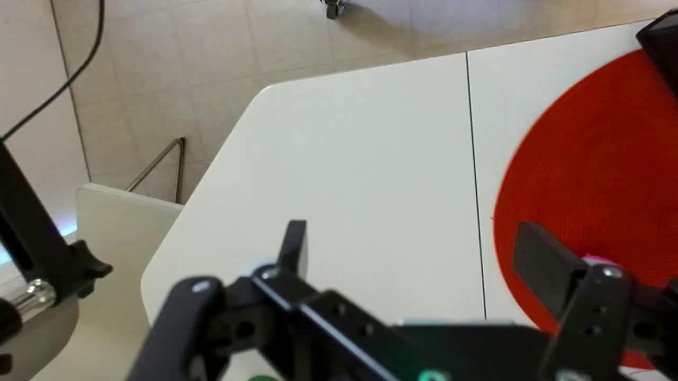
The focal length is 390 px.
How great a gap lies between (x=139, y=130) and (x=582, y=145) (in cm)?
151.3

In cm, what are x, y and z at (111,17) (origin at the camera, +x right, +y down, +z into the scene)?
(-83.0, -63.0, 141.2)

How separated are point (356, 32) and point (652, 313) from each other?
1302 millimetres

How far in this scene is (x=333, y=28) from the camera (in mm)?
1293

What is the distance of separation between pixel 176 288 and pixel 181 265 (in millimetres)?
453

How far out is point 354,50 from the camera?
4.268ft

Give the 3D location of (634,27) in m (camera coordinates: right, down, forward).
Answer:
(0.282, -0.157, 0.372)

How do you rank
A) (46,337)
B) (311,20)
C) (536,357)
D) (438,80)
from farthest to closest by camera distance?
(311,20) → (46,337) → (438,80) → (536,357)

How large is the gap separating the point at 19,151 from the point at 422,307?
1.46 meters

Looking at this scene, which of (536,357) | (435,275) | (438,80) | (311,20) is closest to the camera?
(536,357)

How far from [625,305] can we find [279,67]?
4.498 ft

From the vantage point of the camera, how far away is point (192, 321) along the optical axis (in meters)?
0.09

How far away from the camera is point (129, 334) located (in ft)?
3.31

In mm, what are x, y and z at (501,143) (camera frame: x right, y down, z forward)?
(174, -51, 418)

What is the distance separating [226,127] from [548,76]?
1228 millimetres

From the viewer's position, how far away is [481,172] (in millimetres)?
428

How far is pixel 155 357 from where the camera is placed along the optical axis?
0.08 m

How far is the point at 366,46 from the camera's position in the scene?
1291 millimetres

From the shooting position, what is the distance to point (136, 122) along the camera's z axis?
1.49 metres

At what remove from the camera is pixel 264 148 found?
46.7 cm

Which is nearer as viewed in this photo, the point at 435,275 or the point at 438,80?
the point at 438,80

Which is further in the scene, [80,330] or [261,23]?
[261,23]

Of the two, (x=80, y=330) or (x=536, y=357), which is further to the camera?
(x=80, y=330)
